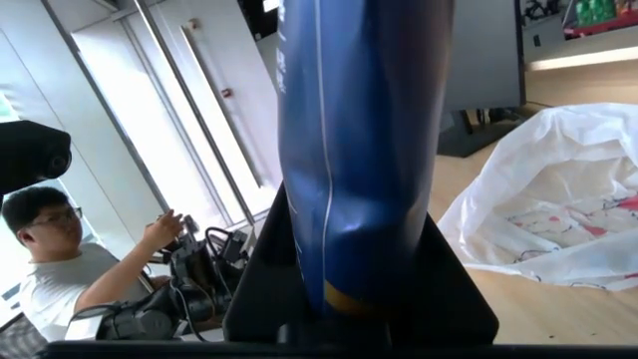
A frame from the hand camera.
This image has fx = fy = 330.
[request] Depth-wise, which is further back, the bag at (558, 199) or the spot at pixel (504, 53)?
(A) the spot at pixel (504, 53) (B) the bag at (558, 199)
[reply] (A) the spot at pixel (504, 53)
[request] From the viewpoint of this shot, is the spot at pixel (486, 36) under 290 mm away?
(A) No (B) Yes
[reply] (A) No
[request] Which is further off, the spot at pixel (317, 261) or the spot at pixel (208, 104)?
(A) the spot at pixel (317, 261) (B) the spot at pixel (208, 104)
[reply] (B) the spot at pixel (208, 104)
